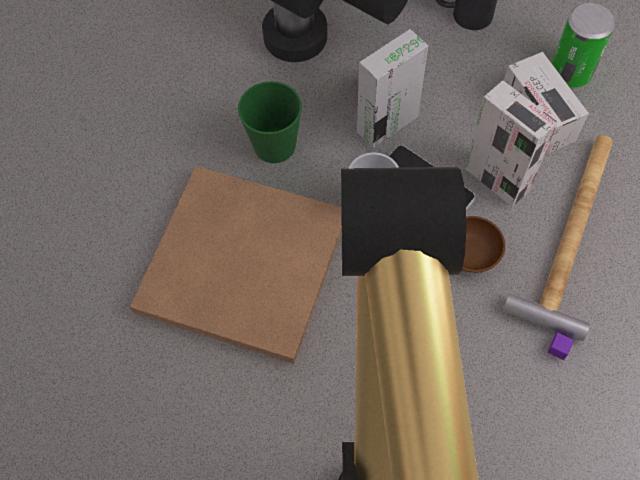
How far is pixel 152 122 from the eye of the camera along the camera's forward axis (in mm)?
1255

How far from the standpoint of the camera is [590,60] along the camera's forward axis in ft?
3.946

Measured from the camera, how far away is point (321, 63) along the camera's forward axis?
1298 mm

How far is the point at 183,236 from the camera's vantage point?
3.751ft

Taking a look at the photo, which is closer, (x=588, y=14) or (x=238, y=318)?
(x=238, y=318)

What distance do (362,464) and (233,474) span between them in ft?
0.874

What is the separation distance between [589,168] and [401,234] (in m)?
0.717

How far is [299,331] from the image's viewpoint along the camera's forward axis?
3.535 feet

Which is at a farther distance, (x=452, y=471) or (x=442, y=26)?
(x=442, y=26)

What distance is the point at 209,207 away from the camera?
116.3cm

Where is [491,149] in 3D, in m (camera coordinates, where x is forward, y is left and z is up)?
(1.116, -0.233, 0.123)

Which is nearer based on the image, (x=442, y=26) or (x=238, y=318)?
(x=238, y=318)

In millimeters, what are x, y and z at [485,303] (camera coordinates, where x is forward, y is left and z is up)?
(1112, -224, -86)

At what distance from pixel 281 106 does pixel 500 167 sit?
32.7 centimetres

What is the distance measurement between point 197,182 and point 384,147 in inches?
11.10

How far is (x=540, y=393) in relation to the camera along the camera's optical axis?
105.5 centimetres

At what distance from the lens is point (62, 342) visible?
1.101m

